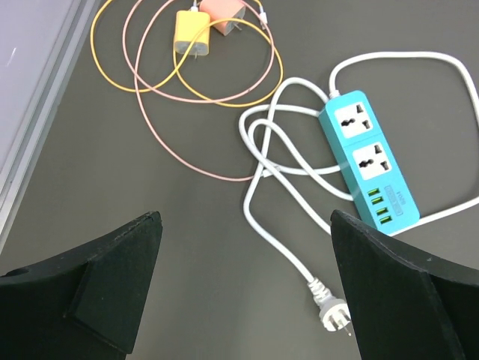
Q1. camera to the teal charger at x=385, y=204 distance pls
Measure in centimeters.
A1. 30.8 centimeters

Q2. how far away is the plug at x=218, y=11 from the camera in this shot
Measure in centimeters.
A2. 35.7 centimeters

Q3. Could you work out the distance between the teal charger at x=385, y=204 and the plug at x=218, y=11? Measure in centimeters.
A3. 29.8 centimeters

